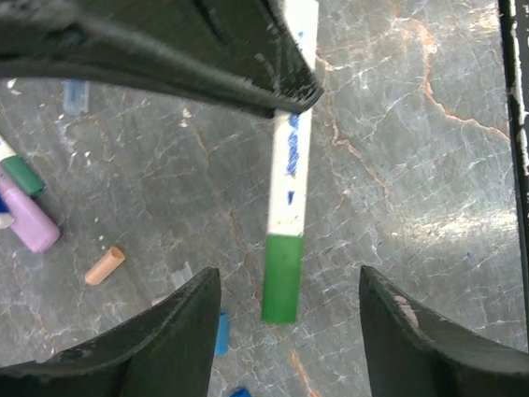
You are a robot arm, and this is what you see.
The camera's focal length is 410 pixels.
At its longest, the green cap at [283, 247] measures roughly three centimetres.
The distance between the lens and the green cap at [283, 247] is fourteen centimetres.
